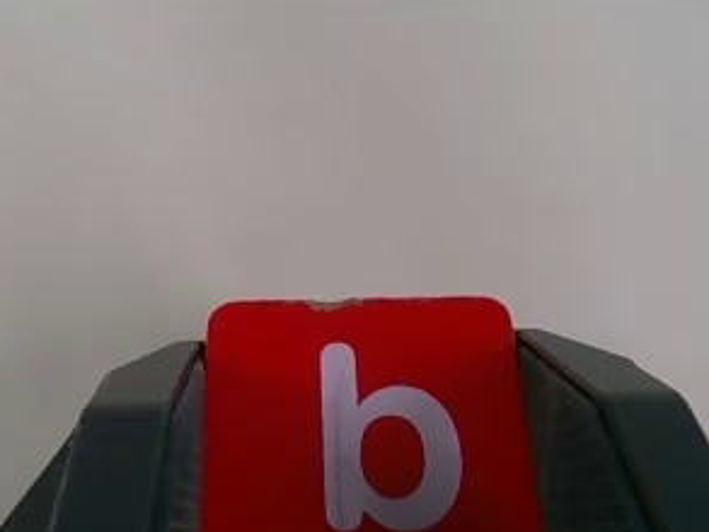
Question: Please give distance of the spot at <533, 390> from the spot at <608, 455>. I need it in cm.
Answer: 2.0cm

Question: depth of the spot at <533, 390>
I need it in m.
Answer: 0.091m

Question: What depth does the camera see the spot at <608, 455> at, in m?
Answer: 0.071m

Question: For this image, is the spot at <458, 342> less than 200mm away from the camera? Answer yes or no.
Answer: yes

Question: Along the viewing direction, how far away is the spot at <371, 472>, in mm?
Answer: 90mm

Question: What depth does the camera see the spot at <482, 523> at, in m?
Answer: 0.088m

